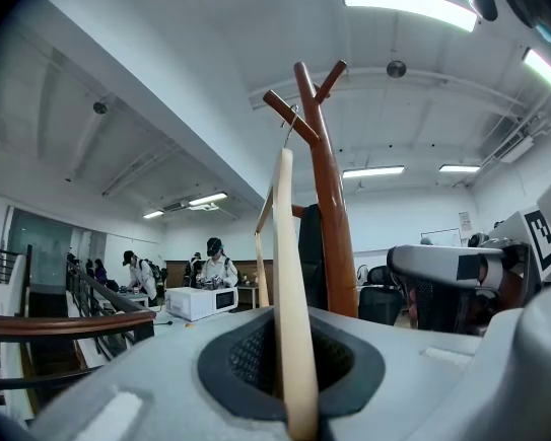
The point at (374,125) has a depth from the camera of 2.0 m.
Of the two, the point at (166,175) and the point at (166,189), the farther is the point at (166,189).
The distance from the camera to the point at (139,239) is 4.1 m.
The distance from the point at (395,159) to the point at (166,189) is 5.4 m.
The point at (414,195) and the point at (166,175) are 6.0 m apart.
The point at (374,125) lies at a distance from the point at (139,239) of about 6.8 m.
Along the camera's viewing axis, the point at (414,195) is 3.1 m out.
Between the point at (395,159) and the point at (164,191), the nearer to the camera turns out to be the point at (395,159).
